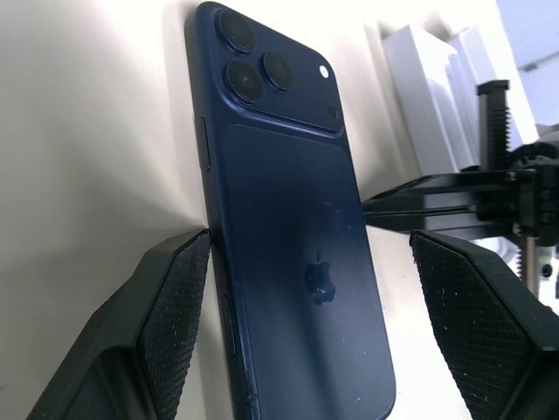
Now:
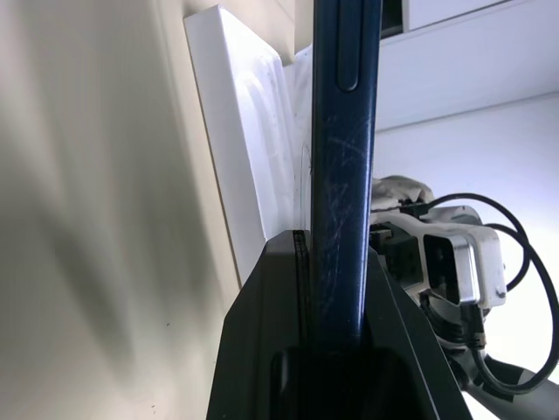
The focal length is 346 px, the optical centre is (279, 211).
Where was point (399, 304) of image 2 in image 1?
on the gripper
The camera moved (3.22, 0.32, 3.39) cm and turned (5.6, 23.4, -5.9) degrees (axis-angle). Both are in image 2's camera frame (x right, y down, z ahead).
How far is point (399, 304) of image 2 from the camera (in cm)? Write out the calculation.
In image 1: it moves with the camera, so can't triangulate
Estimated depth ≈ 6.8 cm
